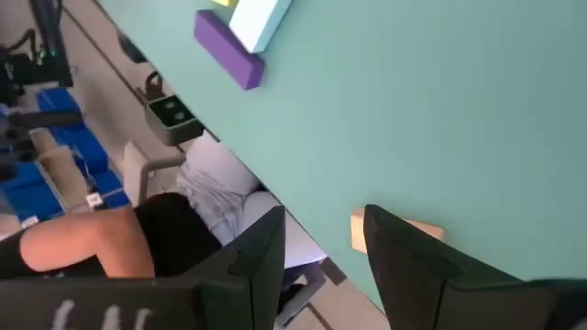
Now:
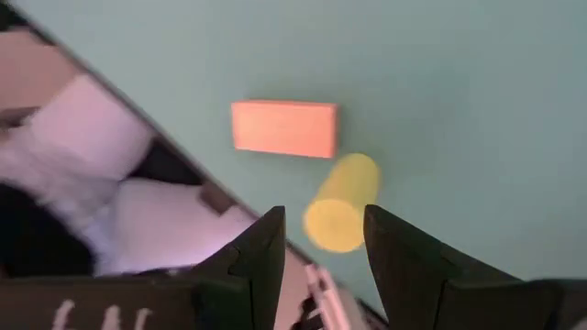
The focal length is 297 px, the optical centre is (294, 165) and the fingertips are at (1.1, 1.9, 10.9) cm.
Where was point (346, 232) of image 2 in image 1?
out of view
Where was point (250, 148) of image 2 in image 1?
[359, 249]
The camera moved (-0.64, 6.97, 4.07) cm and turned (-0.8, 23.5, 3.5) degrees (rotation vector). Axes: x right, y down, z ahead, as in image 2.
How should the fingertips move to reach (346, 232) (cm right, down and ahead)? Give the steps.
In image 1: out of view, so can't triangulate
Depth ≈ 13.9 cm
Right of the camera = (x - centre x) * depth / focal length = (346 - 294) * 13.9 / 297 = 2.4 cm
Down from the camera = (y - centre y) * depth / focal length = (232 - 165) * 13.9 / 297 = 3.1 cm
Offset = (right, down, depth) - fingertips = (2.4, 3.1, 13.9) - (1.1, 1.9, 10.9) = (1.3, 1.2, 3.0) cm
If I closed now, would that point be between the fingertips? no
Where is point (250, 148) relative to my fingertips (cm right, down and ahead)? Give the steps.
In image 1: (359, 249)
Lens distortion: small
With the camera's turn undone = (359, 249) rotated by (0.8, -23.5, -3.5) degrees = (240, 244)
Parallax in y = 244 - 148 = 96 px
Pixels from centre = 244 - 165 = 79 px
Depth = (focal length * move down - pixels from centre * move ahead) / parallax = (297 * 6.97 - 79 * 4.07) / 96 = (2070.09 - 321.53) / 96 = 1748.56 / 96 = 18.2 cm
Right of the camera = (x - centre x) * depth / focal length = (250 - 294) * 18.2 / 297 = -2.7 cm
Down from the camera = (y - centre y) * depth / focal length = (148 - 165) * 18.2 / 297 = -1.0 cm
Offset = (right, down, depth) - fingertips = (-2.7, -1.0, 18.2) - (1.1, 1.9, 10.9) = (-3.8, -2.9, 7.3) cm
If I closed now, would that point be between the fingertips? no
